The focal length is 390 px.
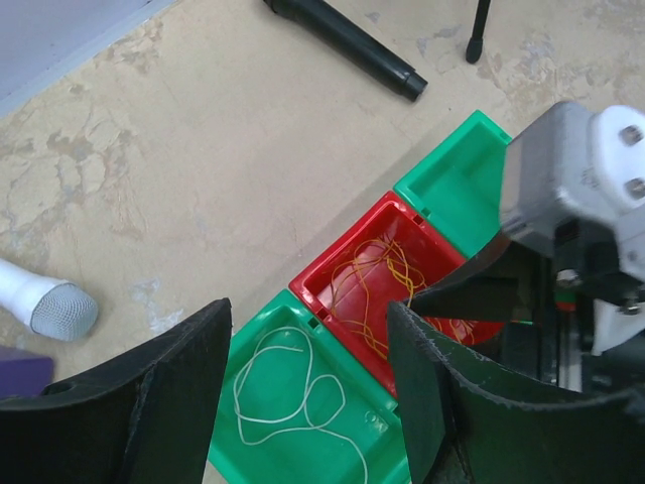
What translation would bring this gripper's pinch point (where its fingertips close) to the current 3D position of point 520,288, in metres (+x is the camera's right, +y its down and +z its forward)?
(0.105, -0.002, 0.050)

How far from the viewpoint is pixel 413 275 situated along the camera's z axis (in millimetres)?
384

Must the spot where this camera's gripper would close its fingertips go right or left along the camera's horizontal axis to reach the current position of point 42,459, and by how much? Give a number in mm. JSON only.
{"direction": "left", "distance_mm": 31}

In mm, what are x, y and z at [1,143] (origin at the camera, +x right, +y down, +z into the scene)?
(-334, -104, 397)

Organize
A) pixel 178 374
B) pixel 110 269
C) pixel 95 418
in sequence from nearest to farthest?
pixel 95 418, pixel 178 374, pixel 110 269

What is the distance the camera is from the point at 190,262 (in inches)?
14.93

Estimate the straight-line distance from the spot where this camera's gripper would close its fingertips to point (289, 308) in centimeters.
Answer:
15.2

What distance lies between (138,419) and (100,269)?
1.135 feet

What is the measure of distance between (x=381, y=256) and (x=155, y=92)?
304 millimetres

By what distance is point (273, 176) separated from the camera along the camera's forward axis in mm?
412

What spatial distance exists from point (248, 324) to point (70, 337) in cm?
16.0

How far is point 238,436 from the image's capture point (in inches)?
12.29

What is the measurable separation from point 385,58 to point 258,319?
1.037 feet

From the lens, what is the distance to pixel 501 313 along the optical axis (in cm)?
22.6

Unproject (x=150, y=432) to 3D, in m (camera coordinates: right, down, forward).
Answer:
(-0.037, 0.038, 0.080)

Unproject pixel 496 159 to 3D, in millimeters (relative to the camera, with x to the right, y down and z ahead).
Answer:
(162, -83, 379)

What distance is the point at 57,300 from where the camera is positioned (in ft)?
1.035

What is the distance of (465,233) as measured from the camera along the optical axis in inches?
16.08

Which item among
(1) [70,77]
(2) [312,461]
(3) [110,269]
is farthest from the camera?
(1) [70,77]

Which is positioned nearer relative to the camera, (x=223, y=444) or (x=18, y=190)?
(x=223, y=444)

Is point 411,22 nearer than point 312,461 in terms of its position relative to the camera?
No

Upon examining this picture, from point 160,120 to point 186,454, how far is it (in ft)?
1.301

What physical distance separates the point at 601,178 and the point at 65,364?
0.409m

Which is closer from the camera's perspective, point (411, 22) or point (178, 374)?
point (178, 374)

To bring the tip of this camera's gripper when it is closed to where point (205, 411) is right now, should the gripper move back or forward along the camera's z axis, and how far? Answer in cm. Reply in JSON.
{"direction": "back", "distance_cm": 3.3}

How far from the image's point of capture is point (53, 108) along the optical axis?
0.412 meters

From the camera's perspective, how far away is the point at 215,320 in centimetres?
12.6
